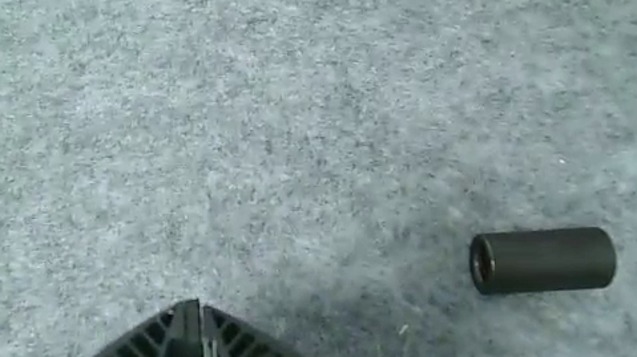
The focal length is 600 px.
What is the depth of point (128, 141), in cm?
22.0
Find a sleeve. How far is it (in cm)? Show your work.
Position in the image: (544, 260)
Endpoints: (541, 229), (544, 290)
Size in the image = sqrt((544 - 541)^2 + (290 - 229)^2) = 61 px
Actual size ≈ 1.7 cm
Distance from the camera = focal length * actual size / size in the image = 600 * 1.7 / 61 = 16.7 cm
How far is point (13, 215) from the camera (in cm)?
20.9
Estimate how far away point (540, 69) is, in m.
0.217
